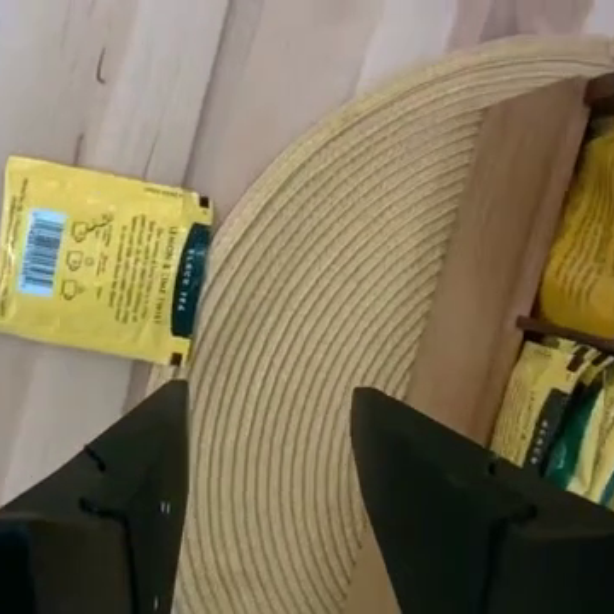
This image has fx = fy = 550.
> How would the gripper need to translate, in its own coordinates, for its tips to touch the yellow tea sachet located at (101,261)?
Head 2.2 inches left, 0.2 inches up and 3.8 inches forward.
